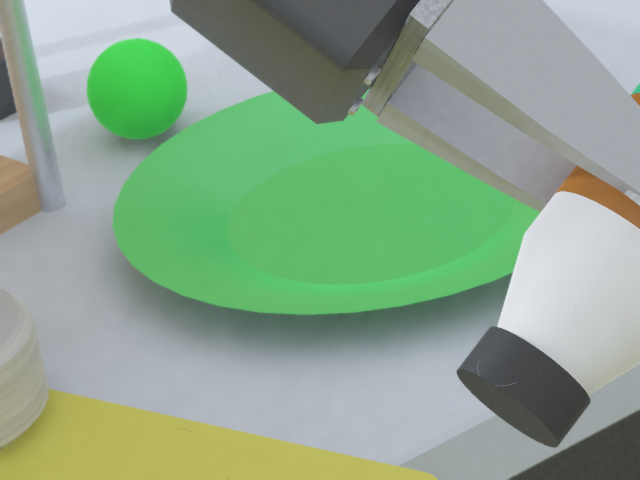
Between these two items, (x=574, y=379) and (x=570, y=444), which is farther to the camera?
(x=570, y=444)

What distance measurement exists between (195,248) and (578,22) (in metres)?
0.23

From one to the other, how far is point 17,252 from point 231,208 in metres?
0.08

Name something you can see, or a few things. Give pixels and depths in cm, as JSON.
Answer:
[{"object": "plate", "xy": [311, 215], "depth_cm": 102.8}]

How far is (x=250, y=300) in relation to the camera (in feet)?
3.14

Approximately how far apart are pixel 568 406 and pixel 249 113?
1.460 feet

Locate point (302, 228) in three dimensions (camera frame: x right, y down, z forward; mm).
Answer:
(-6, -4, 1020)

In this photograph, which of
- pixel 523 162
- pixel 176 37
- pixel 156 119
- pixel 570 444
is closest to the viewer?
pixel 523 162

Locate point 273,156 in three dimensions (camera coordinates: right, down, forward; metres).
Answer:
(-0.018, -0.032, 1.067)

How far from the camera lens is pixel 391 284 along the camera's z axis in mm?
964

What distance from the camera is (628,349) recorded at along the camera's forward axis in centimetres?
66.0

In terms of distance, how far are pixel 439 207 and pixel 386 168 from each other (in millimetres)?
41

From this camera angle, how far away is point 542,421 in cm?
65.4

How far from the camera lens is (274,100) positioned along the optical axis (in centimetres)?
109.1

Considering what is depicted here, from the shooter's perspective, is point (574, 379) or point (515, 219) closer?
point (574, 379)

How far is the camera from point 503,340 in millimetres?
659

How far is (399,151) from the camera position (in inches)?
41.85

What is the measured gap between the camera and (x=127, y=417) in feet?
3.05
